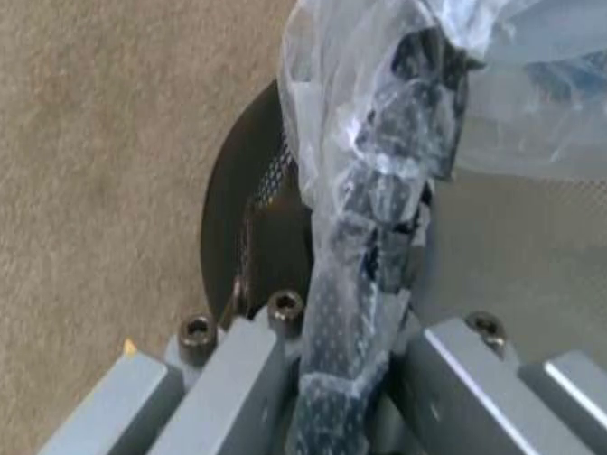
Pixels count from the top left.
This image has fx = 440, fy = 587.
The spot at pixel [502, 449] sits 7.3 centimeters from the camera.
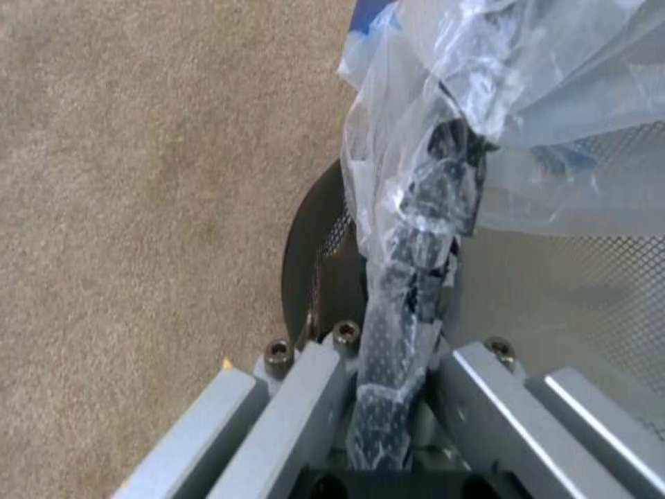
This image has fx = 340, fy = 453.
The spot at pixel [214, 204] sits 37.3 centimeters from the camera.
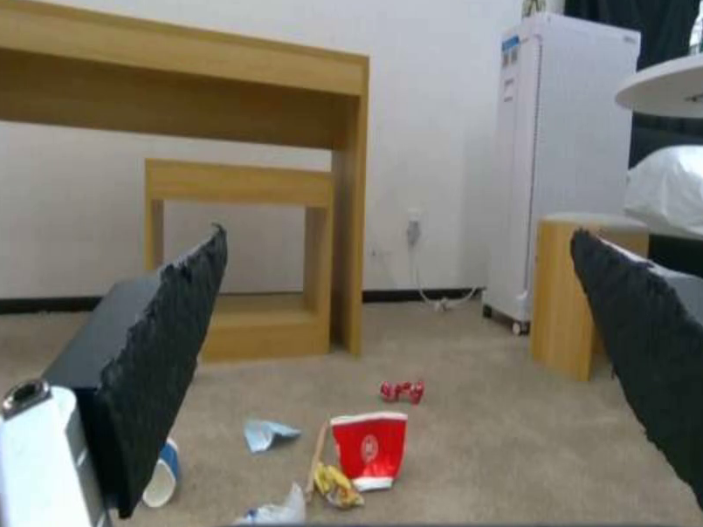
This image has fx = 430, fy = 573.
The spot at pixel [622, 141] sits 181.5 centimeters from the camera.
